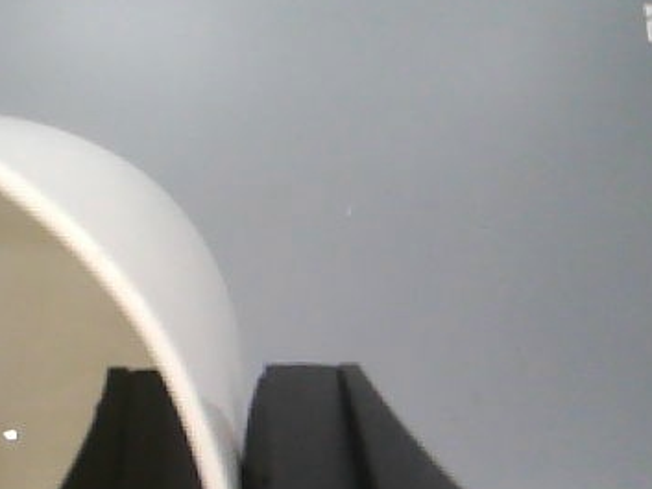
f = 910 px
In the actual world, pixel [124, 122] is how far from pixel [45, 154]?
1.206 metres.
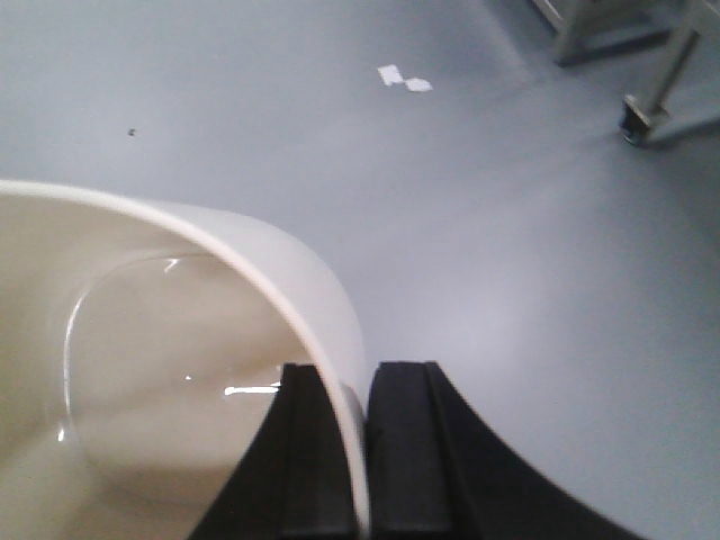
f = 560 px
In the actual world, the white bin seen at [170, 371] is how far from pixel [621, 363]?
1.107 metres.
